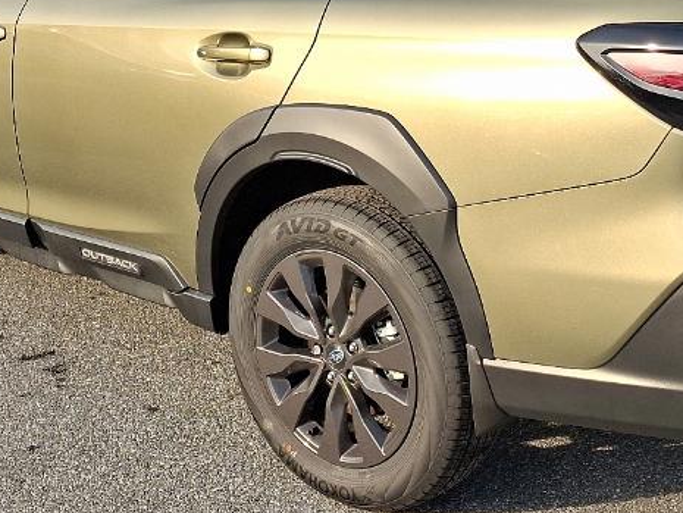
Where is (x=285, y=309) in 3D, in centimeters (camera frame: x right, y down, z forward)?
(-14, 13, 315)

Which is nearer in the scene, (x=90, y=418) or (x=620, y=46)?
(x=620, y=46)

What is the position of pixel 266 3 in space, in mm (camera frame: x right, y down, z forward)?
(-186, -628, 3092)

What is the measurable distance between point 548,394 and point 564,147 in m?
0.55

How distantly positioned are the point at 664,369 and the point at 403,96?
2.65ft

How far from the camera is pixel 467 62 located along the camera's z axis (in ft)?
8.68

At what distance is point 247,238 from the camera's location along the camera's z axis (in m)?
3.36

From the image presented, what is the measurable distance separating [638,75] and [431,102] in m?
0.48

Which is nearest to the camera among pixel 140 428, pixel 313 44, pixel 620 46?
pixel 620 46

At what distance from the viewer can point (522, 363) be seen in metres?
2.70

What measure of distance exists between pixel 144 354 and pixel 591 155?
6.67 feet

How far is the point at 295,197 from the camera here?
3.26 metres

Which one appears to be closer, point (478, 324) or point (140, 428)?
point (478, 324)

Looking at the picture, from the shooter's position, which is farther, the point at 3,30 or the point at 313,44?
the point at 3,30

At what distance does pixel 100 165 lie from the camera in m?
3.52

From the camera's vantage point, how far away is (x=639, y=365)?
255cm

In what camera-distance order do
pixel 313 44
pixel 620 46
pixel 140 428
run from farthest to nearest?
pixel 140 428
pixel 313 44
pixel 620 46

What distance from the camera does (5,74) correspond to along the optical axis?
12.3 ft

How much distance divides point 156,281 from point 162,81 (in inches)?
23.0

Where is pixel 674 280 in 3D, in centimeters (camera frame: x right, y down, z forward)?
(65, 5, 243)

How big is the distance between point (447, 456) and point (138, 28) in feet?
4.56

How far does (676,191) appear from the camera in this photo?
2396 millimetres

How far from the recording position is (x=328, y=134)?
2.88m
